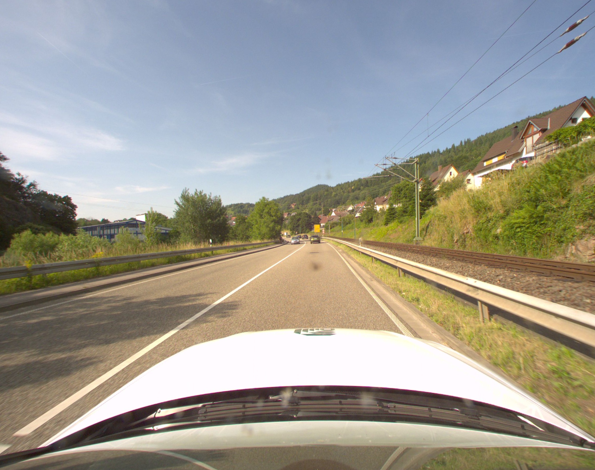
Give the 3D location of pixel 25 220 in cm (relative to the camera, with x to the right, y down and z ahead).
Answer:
(-8585, -469, 8398)

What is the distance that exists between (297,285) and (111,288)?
5.45m

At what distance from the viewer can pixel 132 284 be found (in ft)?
26.8

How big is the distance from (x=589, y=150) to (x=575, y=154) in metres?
0.88

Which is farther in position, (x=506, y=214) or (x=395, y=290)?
(x=506, y=214)

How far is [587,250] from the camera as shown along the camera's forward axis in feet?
26.5

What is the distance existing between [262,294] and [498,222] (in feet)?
42.5

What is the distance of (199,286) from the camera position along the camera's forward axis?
302 inches

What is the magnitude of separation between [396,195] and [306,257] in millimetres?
59996

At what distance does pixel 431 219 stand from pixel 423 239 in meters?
1.96

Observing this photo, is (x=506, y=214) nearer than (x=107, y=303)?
No

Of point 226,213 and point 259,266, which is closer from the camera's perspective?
point 259,266

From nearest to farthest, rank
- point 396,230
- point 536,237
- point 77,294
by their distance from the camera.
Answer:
point 77,294 < point 536,237 < point 396,230

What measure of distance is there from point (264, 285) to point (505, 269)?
20.8 ft

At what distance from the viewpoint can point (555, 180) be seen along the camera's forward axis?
31.8ft

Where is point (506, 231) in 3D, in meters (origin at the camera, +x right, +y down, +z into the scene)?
(9.72, -0.15, 11.08)

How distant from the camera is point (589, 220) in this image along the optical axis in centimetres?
814

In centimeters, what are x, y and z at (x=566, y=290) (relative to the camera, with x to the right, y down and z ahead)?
(441, 90, 386)

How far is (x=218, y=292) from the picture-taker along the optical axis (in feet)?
21.9

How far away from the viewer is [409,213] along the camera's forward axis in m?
39.2

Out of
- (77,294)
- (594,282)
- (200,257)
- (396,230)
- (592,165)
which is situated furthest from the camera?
(396,230)

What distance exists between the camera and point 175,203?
166ft

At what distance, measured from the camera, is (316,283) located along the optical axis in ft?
25.1
